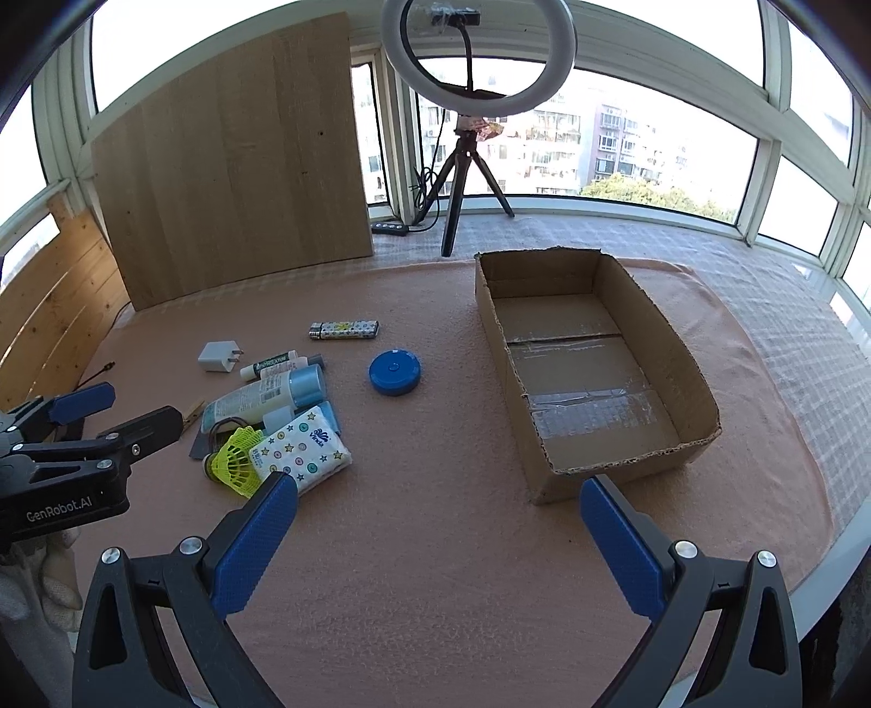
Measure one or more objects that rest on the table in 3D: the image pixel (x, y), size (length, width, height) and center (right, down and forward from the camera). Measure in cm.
cardboard box: [595, 378]; [26.9, 18.7, 6.6]; [14.2, -0.6, 29.5] cm

